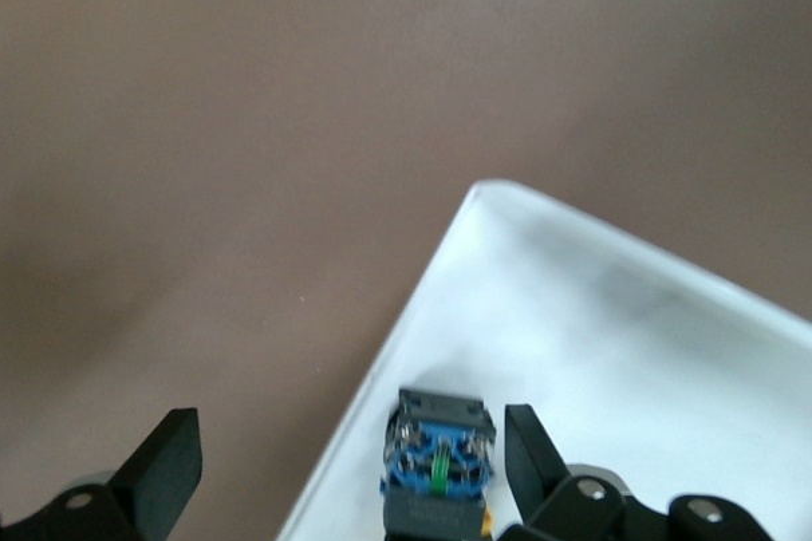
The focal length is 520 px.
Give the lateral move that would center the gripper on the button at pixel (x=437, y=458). 1 in to the right
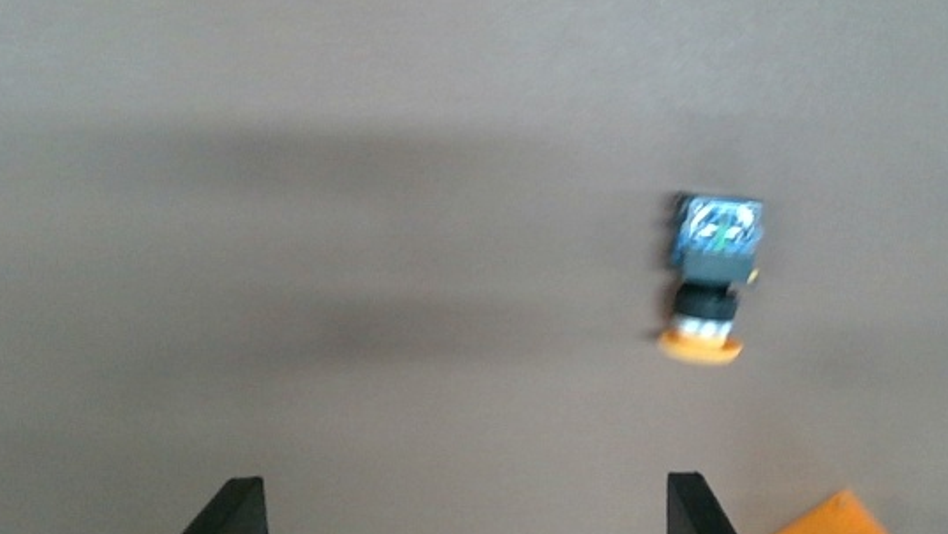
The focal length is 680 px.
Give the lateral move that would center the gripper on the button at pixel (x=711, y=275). 4 in to the right
